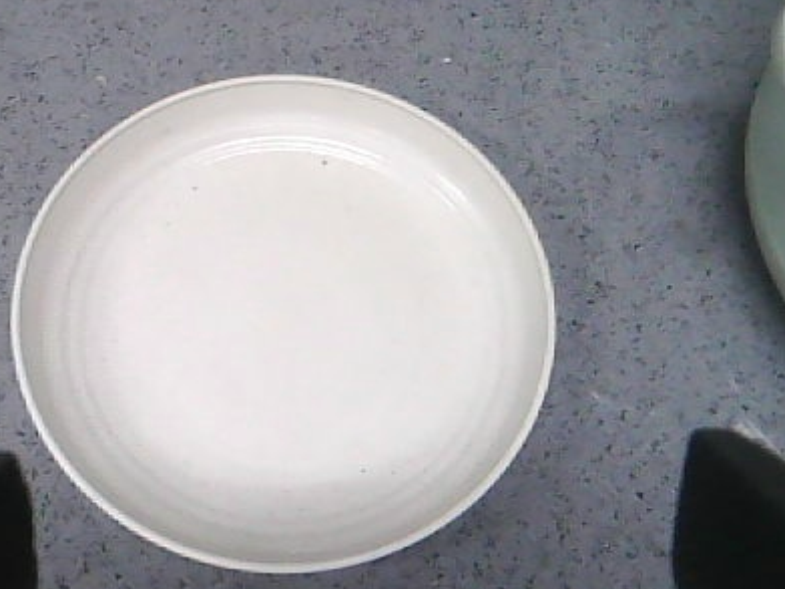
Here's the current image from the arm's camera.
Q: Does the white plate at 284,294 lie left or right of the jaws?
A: It's left for the white plate at 284,294.
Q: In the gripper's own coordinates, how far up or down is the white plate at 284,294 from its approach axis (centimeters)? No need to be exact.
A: You'd move 8 centimeters down.
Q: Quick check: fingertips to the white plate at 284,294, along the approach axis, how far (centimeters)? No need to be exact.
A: About 25 centimeters along the axis.
